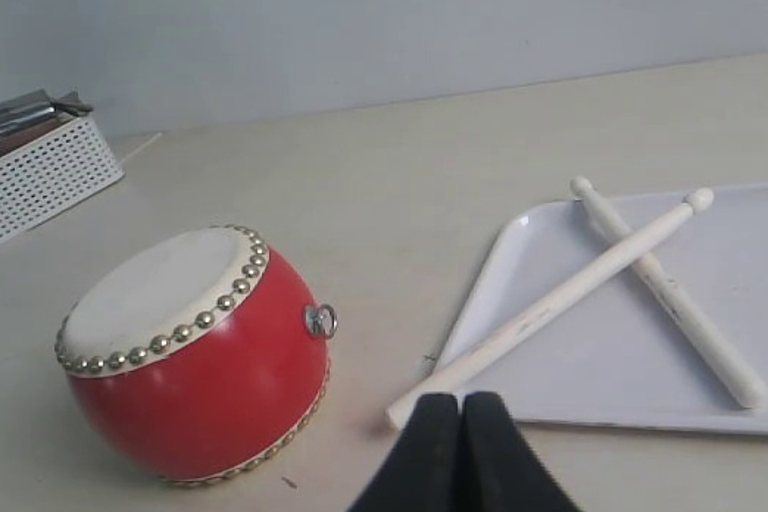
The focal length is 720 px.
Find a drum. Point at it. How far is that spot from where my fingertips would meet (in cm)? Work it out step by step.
Where the fingertips would meet: pixel (464, 448), depth ≈ 12.0 cm
Drum: pixel (190, 355), depth ≈ 36.6 cm
Ahead = object depth - fingertip depth = 36.6 - 12.0 = 24.6 cm
Right of the fingertips ≈ -13.4 cm
Down from the fingertips ≈ 2.2 cm
Straight-line distance = √(ahead² + right² + down²) = √(24.6² + (-13.4)² + 2.2²) = 28.1 cm
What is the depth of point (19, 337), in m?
0.664
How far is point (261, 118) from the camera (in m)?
0.951
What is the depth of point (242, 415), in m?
0.388
